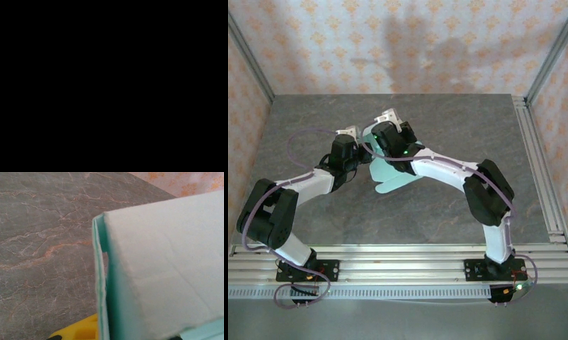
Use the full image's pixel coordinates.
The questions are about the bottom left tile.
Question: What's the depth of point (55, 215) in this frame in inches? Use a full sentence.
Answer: The range from the camera to point (55, 215) is 9.3 inches.

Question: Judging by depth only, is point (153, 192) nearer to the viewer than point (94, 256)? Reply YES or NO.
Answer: NO

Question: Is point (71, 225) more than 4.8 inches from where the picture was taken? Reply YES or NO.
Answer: YES

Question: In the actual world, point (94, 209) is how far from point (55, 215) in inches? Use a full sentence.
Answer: The distance of point (94, 209) from point (55, 215) is about 3.1 inches.

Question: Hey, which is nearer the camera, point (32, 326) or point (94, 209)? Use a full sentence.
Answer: Between point (32, 326) and point (94, 209), the one more in the foreground is point (32, 326).

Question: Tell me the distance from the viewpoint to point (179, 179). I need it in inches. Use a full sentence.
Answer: The camera is separated from point (179, 179) by 18.0 inches.

